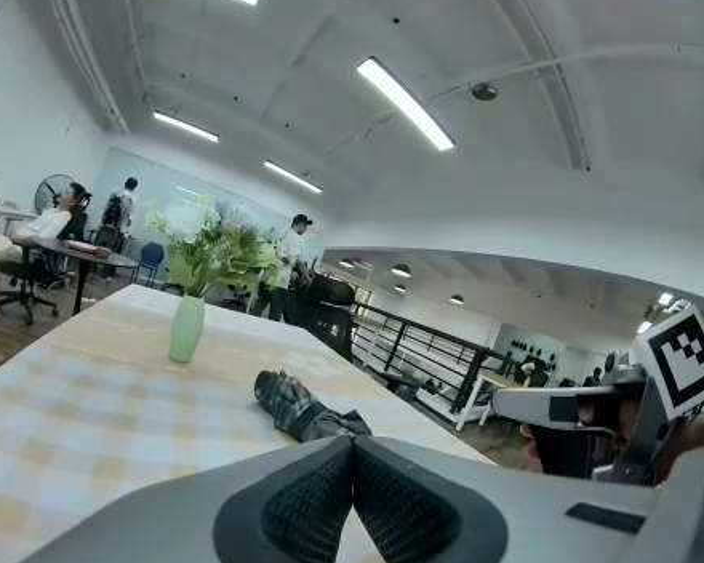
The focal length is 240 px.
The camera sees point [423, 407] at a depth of 9.7 ft.
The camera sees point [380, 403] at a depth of 1.8 ft.
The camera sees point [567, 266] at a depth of 8.2 ft.
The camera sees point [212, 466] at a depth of 0.6 ft.
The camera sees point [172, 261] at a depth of 1.2 ft.
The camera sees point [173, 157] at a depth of 15.1 ft.
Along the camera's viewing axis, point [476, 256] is 12.0 ft out.
